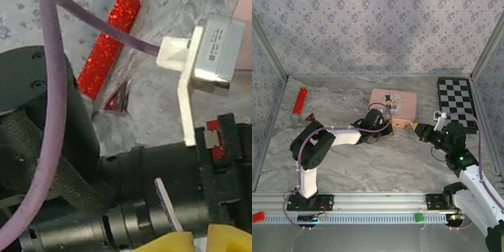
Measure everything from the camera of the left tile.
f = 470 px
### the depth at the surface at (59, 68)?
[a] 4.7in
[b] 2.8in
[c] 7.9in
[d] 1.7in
c

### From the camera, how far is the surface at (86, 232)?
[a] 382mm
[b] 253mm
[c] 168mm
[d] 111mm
b

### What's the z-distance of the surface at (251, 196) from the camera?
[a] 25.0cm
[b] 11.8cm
a

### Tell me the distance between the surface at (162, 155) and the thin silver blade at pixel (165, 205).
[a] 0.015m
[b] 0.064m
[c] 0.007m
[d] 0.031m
d

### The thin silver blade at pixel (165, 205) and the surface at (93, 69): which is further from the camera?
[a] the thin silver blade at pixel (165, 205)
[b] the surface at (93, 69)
b

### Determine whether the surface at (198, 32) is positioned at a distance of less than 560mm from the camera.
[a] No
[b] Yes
b

